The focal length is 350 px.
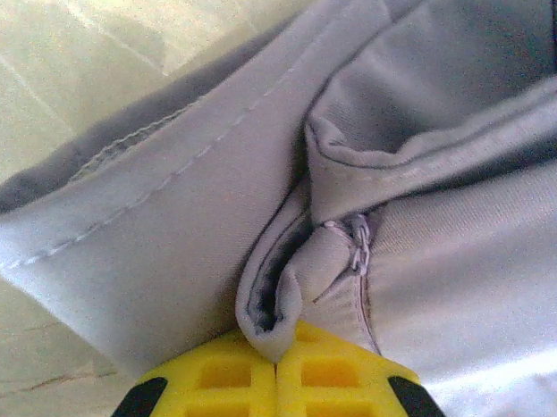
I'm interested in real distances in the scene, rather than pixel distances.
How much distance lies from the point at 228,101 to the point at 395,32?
0.153 ft

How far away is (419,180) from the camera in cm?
7.8

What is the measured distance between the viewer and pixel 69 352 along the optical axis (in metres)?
0.07

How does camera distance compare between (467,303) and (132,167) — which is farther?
(467,303)

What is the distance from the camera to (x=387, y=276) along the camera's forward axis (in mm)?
85

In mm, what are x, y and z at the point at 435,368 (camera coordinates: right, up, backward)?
(49, -50, -110)

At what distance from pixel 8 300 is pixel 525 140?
11.4 centimetres

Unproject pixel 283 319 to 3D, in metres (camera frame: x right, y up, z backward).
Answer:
(0.001, -0.023, -0.072)

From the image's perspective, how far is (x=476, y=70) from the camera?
0.302 ft

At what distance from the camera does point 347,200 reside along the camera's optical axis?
77 millimetres

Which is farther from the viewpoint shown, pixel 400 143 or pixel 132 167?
pixel 400 143

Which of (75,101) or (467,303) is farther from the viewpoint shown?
(467,303)

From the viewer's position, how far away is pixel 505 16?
91 mm

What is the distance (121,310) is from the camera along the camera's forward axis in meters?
0.07

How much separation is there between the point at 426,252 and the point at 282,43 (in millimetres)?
58

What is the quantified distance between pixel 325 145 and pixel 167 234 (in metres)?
0.04

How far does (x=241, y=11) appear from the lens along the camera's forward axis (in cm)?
6.8
